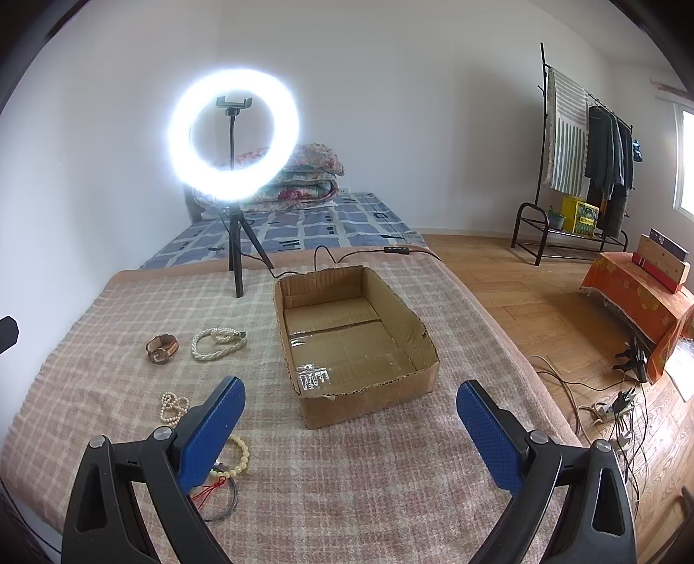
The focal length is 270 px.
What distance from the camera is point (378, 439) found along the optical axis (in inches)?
10.47

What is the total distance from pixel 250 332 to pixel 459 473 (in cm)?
36.9

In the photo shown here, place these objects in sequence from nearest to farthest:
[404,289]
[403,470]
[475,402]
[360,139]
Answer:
1. [475,402]
2. [403,470]
3. [404,289]
4. [360,139]

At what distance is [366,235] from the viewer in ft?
2.862

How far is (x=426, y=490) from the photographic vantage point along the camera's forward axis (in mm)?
211

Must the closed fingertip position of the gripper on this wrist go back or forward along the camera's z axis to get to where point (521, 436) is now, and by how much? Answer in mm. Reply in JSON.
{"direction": "back", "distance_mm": 67}

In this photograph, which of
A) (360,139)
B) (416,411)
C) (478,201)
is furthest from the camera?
(478,201)

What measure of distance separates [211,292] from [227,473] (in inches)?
16.56

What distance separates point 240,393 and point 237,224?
1.662 feet

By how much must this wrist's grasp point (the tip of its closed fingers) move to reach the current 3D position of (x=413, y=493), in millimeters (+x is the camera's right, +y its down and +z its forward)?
(63, 154, 81)

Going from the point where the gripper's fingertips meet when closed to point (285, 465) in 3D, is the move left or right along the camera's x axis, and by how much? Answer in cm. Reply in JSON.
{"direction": "left", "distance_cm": 6.8}

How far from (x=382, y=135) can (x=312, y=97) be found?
525mm

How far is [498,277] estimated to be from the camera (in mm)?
1338

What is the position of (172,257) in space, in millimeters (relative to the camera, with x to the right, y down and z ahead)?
(-614, -154, 775)

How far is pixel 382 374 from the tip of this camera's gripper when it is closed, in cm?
22.5

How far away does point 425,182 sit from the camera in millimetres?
1688

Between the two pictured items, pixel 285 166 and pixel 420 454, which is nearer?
pixel 420 454

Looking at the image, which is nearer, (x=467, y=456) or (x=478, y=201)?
(x=467, y=456)

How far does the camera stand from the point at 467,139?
151.4 cm

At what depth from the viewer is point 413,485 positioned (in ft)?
0.712

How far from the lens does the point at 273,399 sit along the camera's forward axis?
1.028ft

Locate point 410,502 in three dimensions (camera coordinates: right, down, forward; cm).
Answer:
(6.0, 19.6, 20.2)

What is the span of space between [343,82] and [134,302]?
1662 mm

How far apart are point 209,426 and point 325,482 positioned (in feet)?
0.677

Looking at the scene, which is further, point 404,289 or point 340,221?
point 340,221

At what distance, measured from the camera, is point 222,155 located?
1420mm

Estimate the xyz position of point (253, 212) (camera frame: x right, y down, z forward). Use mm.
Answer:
(-469, -437, 1202)
